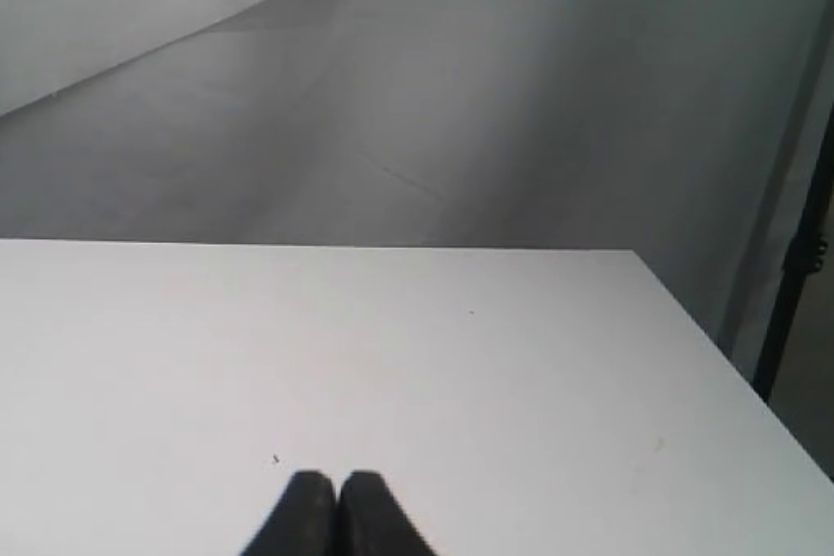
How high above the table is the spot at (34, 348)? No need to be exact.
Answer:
0cm
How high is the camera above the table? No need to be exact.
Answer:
27cm
